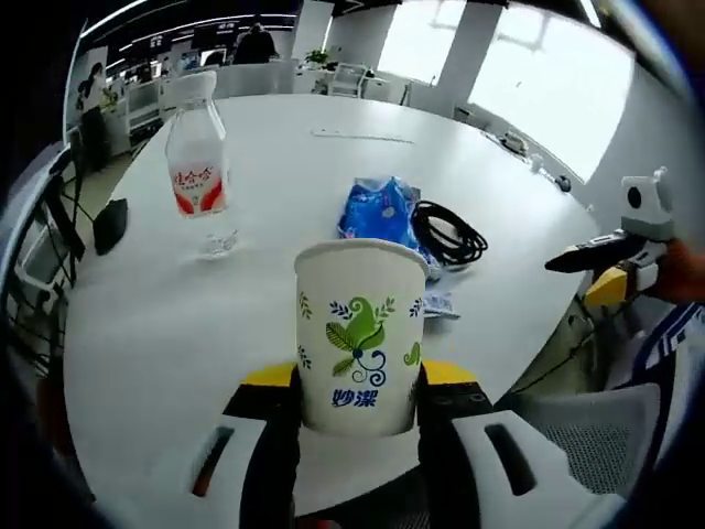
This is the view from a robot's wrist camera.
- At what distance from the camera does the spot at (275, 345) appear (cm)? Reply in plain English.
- From the lens, the spot at (275, 345) is about 16.9 cm away.
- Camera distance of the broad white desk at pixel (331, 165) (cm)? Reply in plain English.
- Measured from the camera, the broad white desk at pixel (331, 165) is 37.5 cm away.
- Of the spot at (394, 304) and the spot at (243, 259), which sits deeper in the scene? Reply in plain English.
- Between the spot at (394, 304) and the spot at (243, 259), the object deeper in the scene is the spot at (243, 259).
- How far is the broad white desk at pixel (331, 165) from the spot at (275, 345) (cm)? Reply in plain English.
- From the broad white desk at pixel (331, 165) to the spot at (275, 345) it is 31.1 cm.
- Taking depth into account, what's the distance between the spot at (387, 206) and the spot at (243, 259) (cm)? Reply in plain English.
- The actual distance between the spot at (387, 206) and the spot at (243, 259) is close to 17.3 cm.
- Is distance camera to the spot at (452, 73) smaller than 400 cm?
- Yes.
